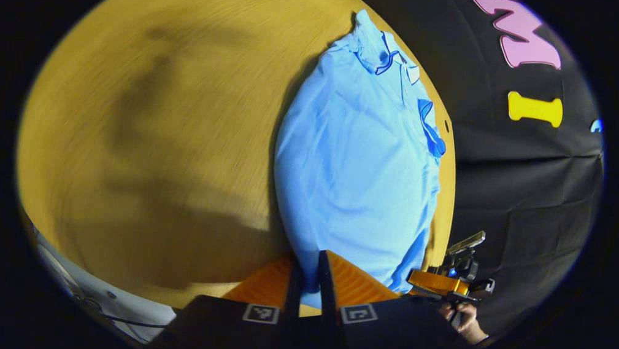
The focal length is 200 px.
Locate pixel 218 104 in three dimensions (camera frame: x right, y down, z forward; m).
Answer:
(-0.063, -0.055, 0.117)

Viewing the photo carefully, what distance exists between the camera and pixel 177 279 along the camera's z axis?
3.42 inches

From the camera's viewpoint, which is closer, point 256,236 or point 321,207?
point 256,236

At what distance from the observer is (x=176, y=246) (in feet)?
0.301

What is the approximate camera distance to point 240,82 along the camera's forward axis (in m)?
0.129

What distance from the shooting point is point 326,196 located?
0.165 m

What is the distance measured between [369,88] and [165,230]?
10.36 inches

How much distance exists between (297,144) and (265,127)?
0.095 ft

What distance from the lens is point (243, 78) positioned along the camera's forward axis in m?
0.131

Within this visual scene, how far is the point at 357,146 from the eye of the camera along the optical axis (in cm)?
19.8

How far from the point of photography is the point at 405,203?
0.260 m

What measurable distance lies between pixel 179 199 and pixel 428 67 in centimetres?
75.9

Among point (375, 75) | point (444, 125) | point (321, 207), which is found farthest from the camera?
point (444, 125)

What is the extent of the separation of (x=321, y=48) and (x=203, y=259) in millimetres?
254

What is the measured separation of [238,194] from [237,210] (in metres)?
0.012

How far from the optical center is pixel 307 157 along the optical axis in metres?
0.142

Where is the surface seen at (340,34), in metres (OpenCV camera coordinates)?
(0.046, -0.229, 0.212)

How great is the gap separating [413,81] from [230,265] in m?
0.501

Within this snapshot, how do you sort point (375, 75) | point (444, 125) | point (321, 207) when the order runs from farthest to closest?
point (444, 125), point (375, 75), point (321, 207)

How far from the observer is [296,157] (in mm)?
133

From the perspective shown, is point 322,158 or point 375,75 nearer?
point 322,158

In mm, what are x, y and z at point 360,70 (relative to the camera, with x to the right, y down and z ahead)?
(66, -152, 216)

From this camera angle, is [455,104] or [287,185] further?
[455,104]
